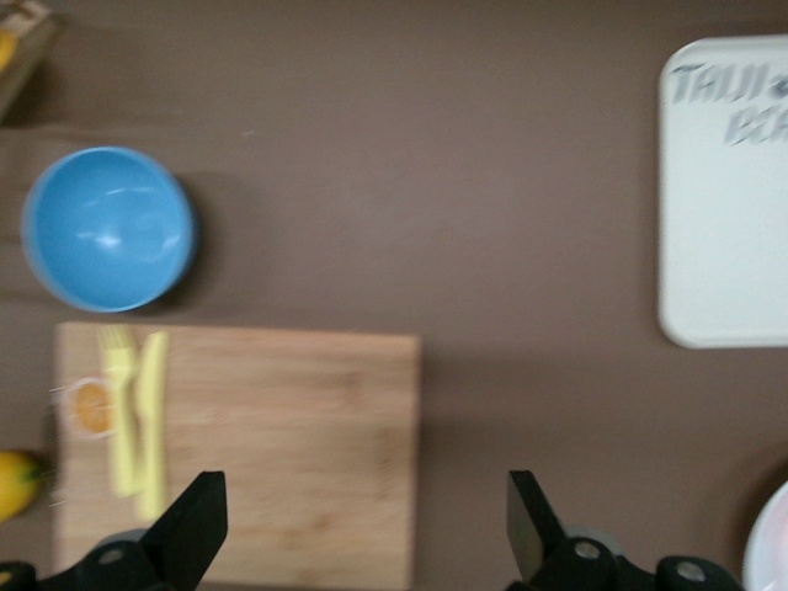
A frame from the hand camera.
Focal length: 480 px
Operator: the blue bowl how wide
Robot: 0.140 m
Operator: From this vantage point, how far off is the bamboo cutting board?
Robot: 0.430 m
